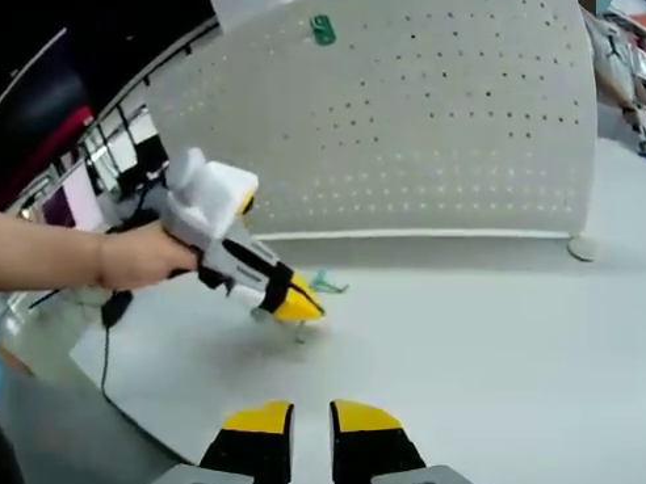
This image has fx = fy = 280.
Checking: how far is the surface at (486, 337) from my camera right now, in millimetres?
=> It's 232 mm away.
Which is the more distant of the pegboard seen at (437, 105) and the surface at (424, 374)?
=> The pegboard seen at (437, 105) is the more distant one.
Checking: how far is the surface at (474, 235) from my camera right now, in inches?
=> The depth is 15 in.
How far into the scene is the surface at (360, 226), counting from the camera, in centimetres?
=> It's 44 cm away.
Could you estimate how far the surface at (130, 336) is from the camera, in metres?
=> Its depth is about 0.38 m.
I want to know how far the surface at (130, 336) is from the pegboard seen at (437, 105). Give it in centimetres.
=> I get 59 cm.
